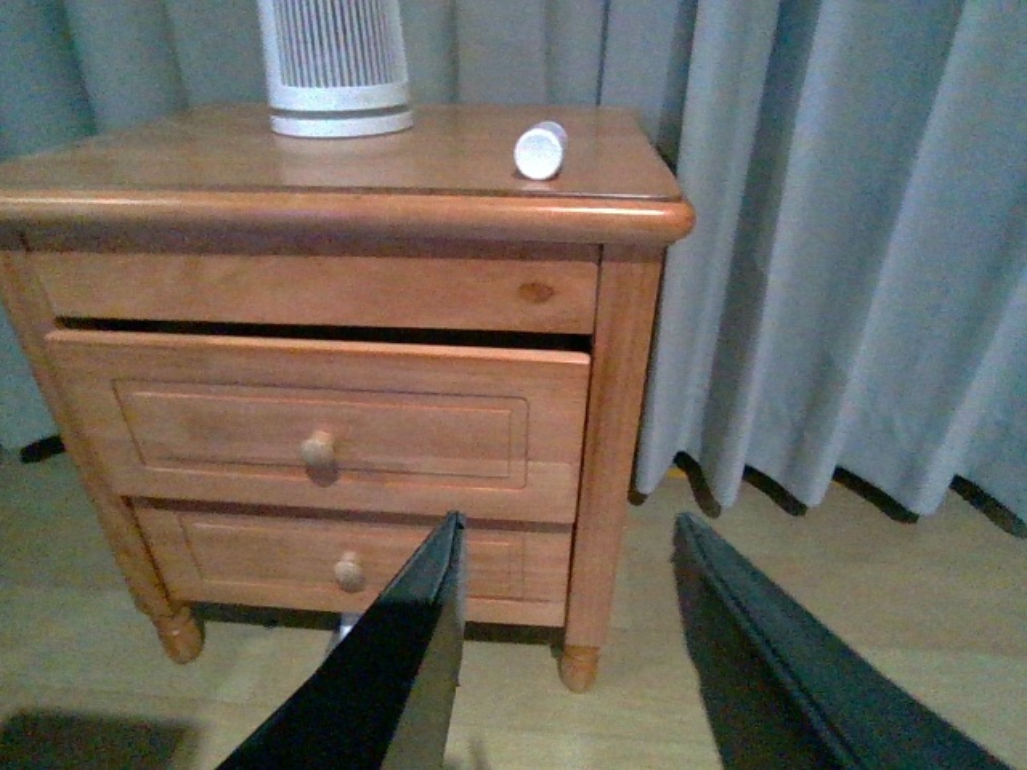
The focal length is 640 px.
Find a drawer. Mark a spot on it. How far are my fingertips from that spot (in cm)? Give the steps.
Where the fingertips would meet: at (564, 536), depth ≈ 10.0 cm
Drawer: at (411, 429), depth ≈ 46.8 cm
Forward = object depth - fingertip depth = 46.8 - 10.0 = 36.8 cm
Right of the fingertips ≈ -8.3 cm
Down from the fingertips ≈ 0.4 cm
Total distance = sqrt(forward^2 + right^2 + down^2) = sqrt(36.8^2 + (-8.3)^2 + 0.4^2) = 37.7 cm
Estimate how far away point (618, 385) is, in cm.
44.7
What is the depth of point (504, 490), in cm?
49.4
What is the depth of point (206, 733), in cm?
61.6
